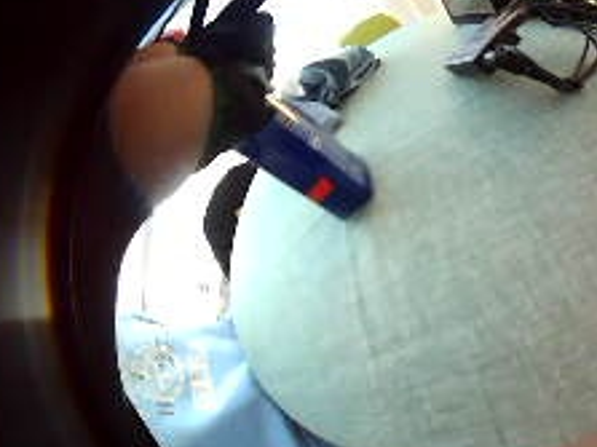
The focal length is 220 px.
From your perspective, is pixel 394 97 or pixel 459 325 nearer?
pixel 459 325

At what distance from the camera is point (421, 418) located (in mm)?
68

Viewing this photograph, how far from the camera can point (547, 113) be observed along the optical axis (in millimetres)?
58

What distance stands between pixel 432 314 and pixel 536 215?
7.2 centimetres

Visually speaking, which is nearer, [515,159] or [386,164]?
[515,159]

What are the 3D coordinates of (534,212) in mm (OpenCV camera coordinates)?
(100, -8, 56)

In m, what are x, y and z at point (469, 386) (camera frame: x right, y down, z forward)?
(0.063, 0.074, 0.056)

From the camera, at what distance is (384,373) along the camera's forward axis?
0.315ft

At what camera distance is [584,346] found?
1.8cm

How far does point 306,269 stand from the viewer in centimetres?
19.2

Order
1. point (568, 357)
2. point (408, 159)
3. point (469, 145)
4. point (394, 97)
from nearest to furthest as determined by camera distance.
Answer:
point (568, 357) → point (469, 145) → point (408, 159) → point (394, 97)

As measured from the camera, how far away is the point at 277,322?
0.704ft

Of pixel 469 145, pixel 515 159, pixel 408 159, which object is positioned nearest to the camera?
pixel 515 159

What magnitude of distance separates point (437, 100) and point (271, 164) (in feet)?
0.467

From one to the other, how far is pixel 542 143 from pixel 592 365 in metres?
0.119

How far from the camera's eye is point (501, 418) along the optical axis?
37 millimetres

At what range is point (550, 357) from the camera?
31 mm

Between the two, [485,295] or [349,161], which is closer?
[485,295]

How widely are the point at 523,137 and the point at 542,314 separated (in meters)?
0.101

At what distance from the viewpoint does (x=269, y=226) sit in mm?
310

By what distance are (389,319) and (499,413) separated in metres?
0.076

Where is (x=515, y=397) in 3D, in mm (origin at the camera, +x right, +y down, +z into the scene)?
(74, 74, 36)
